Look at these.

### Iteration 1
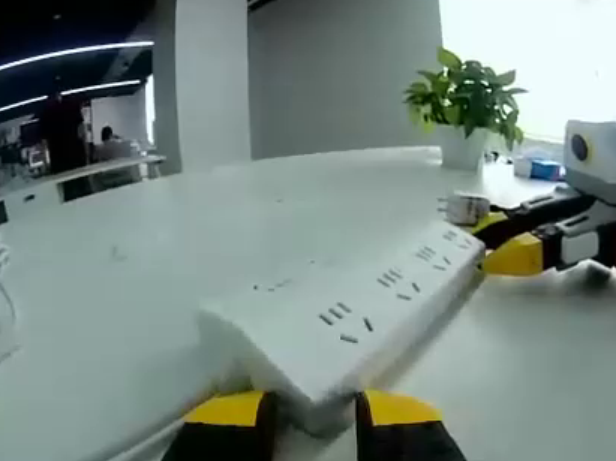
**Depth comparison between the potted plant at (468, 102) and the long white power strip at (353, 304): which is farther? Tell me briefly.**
The potted plant lies farther out.

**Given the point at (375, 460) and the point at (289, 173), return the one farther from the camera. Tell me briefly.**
I'd go with the point at (289, 173).


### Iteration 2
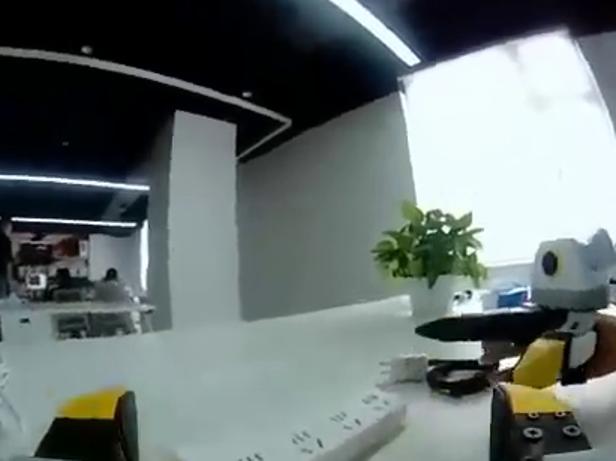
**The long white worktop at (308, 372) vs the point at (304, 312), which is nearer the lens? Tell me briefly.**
Should be the long white worktop at (308, 372).

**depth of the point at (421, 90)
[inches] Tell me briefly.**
Its depth is about 97.3 inches.

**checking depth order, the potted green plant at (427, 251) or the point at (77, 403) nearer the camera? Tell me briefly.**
That's the point at (77, 403).

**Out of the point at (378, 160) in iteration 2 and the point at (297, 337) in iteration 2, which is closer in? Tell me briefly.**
The point at (297, 337) in iteration 2, by the look of it.


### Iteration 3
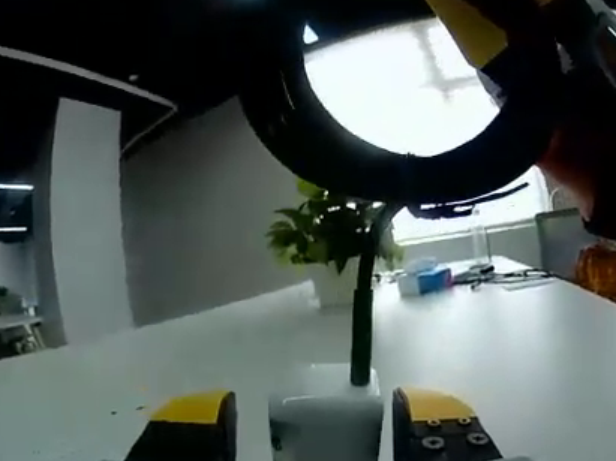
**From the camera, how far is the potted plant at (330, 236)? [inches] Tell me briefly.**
30.6 inches.

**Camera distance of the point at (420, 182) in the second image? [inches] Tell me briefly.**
That's 97.1 inches.

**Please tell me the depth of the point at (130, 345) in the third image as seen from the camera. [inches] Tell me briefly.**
It's roughly 24.5 inches from the lens.

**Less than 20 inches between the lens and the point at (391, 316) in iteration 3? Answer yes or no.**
No.

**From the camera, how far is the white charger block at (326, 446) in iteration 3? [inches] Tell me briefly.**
3.4 inches or so.

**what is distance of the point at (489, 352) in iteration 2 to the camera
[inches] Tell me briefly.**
Looks like 10.4 inches.

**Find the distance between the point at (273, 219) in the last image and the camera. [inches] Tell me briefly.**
Depth: 101.3 inches.

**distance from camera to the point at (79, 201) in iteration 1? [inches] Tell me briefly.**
Around 24.5 inches.

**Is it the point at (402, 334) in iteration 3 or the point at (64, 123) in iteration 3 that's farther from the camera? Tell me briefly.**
The point at (64, 123) in iteration 3 is more distant.

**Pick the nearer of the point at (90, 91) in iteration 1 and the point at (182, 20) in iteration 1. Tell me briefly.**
I'd say the point at (182, 20) in iteration 1.

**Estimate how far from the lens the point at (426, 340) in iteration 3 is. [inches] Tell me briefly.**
Roughly 16.6 inches.

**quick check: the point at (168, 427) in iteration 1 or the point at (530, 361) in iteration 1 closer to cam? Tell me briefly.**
Closer: the point at (168, 427) in iteration 1

